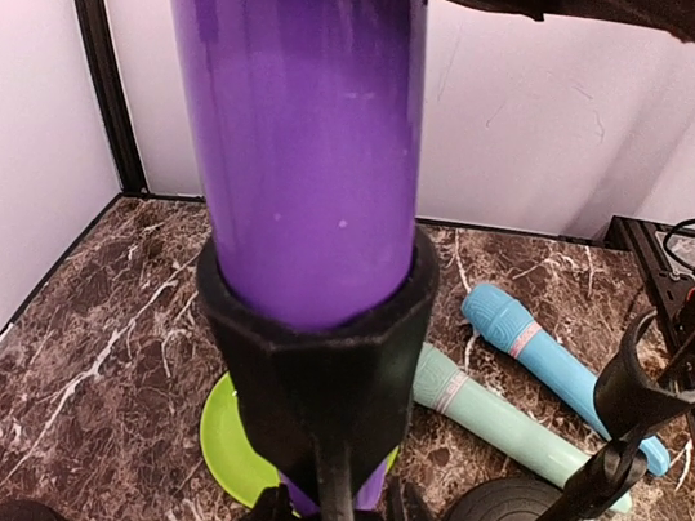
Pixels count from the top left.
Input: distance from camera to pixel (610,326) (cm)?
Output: 39.6cm
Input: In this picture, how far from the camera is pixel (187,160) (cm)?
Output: 62.3cm
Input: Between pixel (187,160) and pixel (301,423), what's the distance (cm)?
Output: 62.4cm
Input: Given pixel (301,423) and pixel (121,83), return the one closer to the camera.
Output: pixel (301,423)
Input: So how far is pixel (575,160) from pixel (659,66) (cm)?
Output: 16.8cm
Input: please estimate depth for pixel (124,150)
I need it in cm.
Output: 59.7cm
